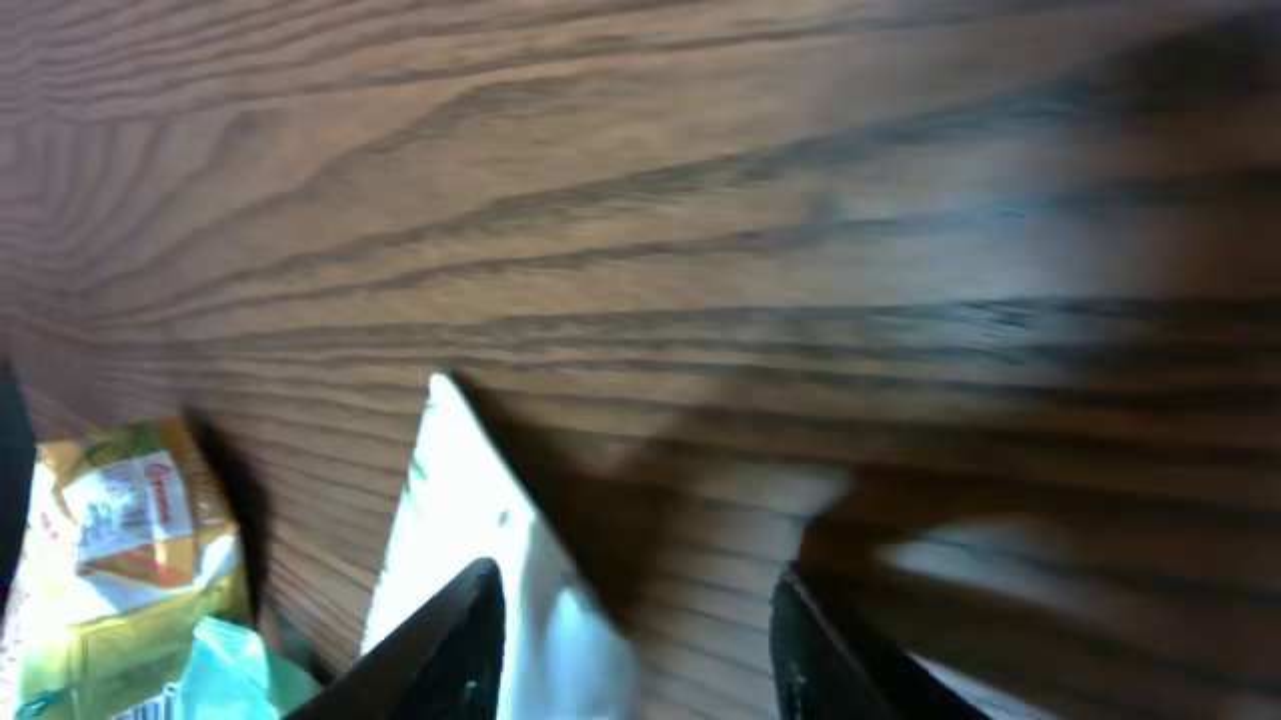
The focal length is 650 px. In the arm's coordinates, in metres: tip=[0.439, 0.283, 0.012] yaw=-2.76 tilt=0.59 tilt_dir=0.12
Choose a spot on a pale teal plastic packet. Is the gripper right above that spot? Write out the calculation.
Pale teal plastic packet: pixel (243, 683)
Spot straight below the gripper: (690, 540)
Offset right in the image ≈ -0.138 m
Offset up in the image ≈ -0.087 m
Image right, in the arm's axes = (cos(yaw), sin(yaw)) = (cos(-2.76), sin(-2.76)) = (-0.928, -0.372)
Image up, in the arm's axes = (-sin(yaw), cos(yaw)) = (0.372, -0.928)
Move = offset right * image right + offset up * image up = -0.138 * (-0.928, -0.372) + (-0.087) * (0.372, -0.928) = (0.096, 0.132) m
New position = tip + move = (0.439, 0.283) + (0.096, 0.132) = (0.535, 0.415) m
Length of the move = sqrt(0.096^2 + 0.132^2) = 0.163 m
Lined up (within 0.02 m)? 0.163 >= 0.02, so no
